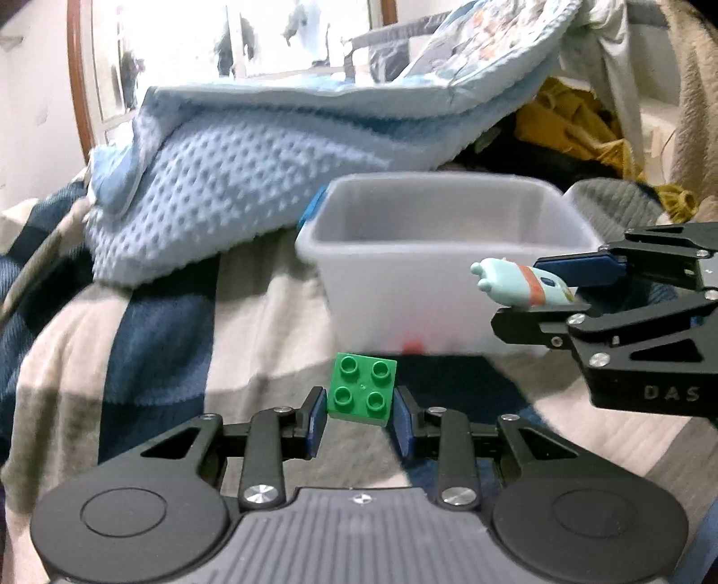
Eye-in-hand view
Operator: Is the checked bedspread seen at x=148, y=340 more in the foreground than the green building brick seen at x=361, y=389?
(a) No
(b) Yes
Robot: a
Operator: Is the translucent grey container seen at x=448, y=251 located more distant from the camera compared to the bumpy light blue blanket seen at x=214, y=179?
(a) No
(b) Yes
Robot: a
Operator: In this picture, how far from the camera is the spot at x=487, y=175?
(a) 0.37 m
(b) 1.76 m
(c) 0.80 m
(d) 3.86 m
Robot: a
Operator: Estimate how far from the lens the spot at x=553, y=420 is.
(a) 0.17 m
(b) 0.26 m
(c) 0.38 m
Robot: b
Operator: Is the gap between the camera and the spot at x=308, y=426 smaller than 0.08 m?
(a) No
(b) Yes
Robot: a
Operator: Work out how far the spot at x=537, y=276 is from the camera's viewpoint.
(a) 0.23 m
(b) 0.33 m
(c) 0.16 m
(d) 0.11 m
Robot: c
